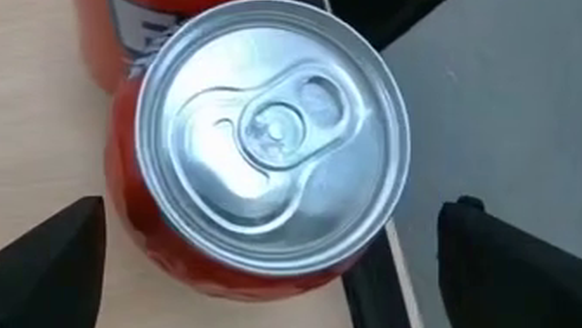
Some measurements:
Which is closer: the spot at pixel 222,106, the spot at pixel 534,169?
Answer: the spot at pixel 222,106
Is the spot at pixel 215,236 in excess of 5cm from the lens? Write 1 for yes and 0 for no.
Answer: 1
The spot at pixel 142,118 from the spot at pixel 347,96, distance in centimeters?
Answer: 4cm
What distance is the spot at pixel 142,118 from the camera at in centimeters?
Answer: 9cm
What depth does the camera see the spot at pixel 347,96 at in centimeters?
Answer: 11cm
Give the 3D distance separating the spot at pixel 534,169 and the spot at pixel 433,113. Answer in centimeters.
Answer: 27cm
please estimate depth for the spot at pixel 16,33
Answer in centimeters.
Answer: 21cm
